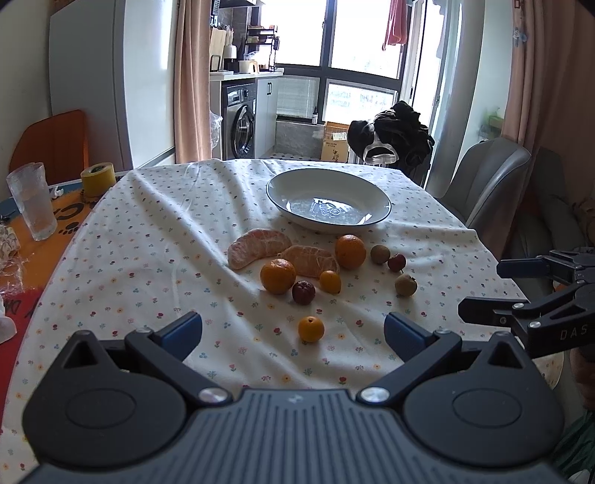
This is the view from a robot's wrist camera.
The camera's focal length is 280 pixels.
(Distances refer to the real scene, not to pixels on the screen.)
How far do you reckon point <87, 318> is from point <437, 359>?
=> 33.2 centimeters.
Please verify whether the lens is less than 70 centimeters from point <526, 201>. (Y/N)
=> N.
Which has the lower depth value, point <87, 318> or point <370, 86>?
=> Point <87, 318>.
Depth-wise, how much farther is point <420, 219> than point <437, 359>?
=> 41.3 centimeters.
